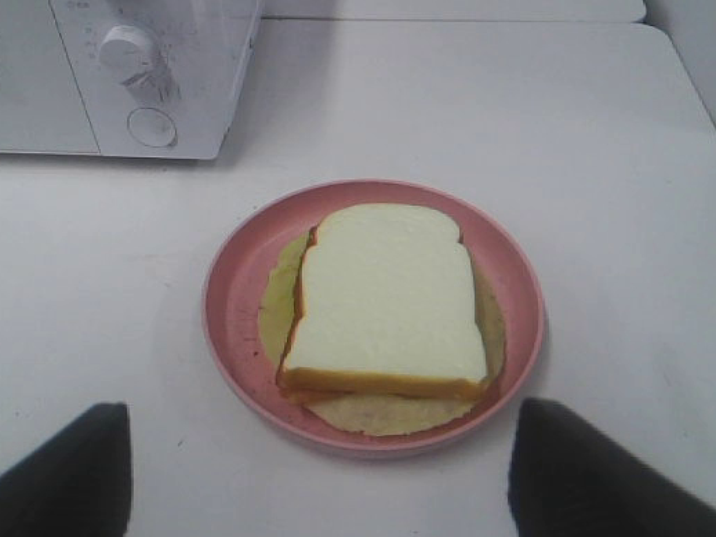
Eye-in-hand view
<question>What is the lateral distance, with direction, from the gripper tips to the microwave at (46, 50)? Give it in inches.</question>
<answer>left by 7.1 in</answer>
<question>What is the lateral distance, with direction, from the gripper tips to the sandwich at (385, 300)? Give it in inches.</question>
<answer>right by 1.7 in</answer>
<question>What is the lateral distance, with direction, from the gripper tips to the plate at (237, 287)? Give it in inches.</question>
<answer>left by 1.9 in</answer>
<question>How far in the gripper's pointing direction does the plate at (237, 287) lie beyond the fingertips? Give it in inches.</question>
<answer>12.7 in</answer>
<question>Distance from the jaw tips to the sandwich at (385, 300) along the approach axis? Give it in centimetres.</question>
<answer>26.3 cm</answer>
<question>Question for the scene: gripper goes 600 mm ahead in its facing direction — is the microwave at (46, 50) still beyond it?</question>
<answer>no</answer>
